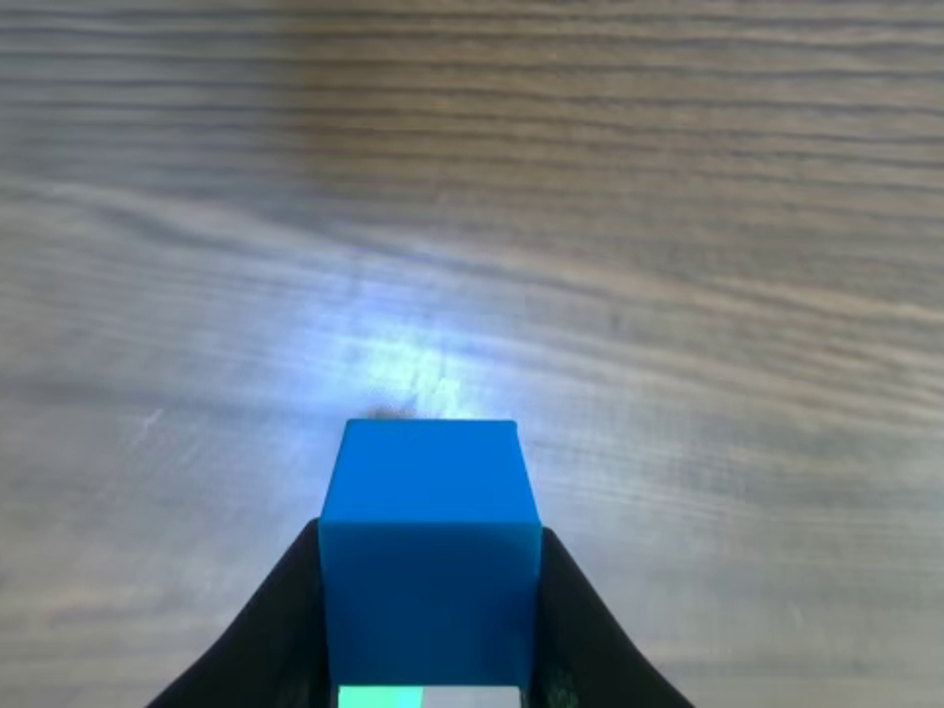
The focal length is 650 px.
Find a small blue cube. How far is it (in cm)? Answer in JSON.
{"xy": [427, 528], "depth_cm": 7.5}
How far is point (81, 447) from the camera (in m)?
0.25
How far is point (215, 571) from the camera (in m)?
0.27
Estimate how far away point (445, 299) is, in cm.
24.3
